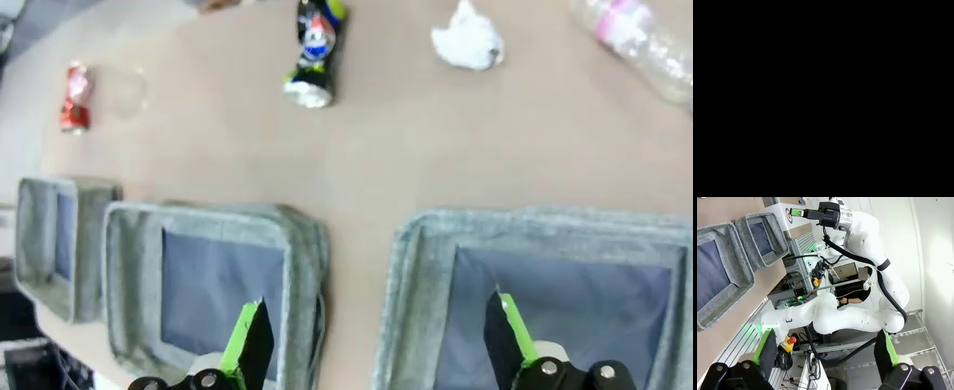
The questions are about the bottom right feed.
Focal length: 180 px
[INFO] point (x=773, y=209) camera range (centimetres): 158
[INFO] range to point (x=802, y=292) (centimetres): 208
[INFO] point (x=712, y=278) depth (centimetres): 45
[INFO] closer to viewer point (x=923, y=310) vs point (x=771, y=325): point (x=771, y=325)
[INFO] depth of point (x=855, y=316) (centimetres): 80
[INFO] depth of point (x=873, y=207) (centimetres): 303
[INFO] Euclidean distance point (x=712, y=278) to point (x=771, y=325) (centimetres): 48
